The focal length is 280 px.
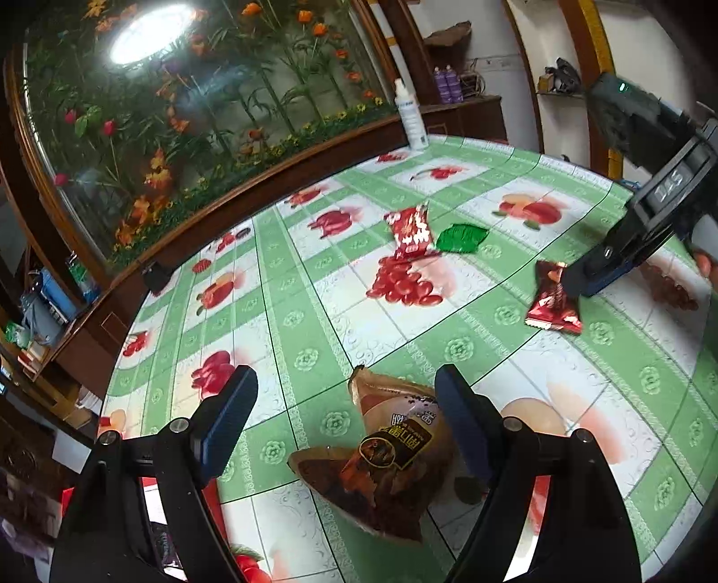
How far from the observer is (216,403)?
82 millimetres

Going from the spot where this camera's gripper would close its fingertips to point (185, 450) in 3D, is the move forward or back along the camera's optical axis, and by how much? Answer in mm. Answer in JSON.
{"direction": "back", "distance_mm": 71}

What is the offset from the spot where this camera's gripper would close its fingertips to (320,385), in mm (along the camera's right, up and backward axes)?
(-19, -35, -74)

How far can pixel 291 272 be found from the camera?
13.59 inches

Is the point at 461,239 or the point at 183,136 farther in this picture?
the point at 183,136

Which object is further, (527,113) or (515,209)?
(527,113)

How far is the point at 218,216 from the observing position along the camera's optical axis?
43.91 inches

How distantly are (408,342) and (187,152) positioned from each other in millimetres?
1275

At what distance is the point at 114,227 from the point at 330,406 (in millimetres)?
1434

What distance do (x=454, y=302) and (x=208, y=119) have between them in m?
1.287

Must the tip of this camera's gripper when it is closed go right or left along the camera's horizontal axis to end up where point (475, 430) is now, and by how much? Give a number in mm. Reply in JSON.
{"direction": "right", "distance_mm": 41}

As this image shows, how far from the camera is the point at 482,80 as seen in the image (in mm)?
1087

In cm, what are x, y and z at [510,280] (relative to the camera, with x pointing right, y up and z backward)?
(14.2, 1.2, -20.8)

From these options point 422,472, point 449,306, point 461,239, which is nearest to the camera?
point 422,472

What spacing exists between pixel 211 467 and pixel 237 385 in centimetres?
3.5

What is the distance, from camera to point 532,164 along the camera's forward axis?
13.21 inches

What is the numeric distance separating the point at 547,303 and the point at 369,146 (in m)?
1.269

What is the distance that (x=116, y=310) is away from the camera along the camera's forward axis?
41.65 inches

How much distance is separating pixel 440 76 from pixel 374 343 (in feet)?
4.888

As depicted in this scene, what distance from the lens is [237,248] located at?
19.42 inches

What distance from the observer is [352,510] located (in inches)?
3.79

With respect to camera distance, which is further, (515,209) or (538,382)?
(515,209)

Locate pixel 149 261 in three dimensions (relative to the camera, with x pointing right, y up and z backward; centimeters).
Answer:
(-92.5, 15.5, -106.2)

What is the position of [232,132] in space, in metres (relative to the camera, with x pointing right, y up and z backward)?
(-0.517, 0.739, -1.033)

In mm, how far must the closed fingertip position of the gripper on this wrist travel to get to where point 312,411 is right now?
81

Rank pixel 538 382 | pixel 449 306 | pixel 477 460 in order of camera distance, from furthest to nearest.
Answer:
pixel 449 306 → pixel 538 382 → pixel 477 460

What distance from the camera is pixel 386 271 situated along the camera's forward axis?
10.89 inches
